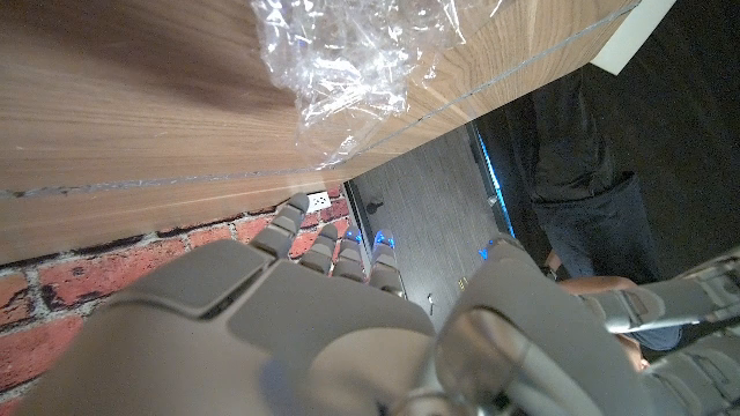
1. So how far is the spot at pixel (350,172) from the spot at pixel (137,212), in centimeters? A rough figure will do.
about 41 cm
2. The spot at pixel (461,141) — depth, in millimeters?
about 1778 mm
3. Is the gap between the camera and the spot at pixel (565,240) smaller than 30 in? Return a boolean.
false
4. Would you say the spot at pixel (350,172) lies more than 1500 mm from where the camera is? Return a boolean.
false
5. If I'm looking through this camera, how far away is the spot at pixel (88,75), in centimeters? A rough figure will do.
about 12 cm
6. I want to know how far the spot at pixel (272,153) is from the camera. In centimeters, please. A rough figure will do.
about 31 cm
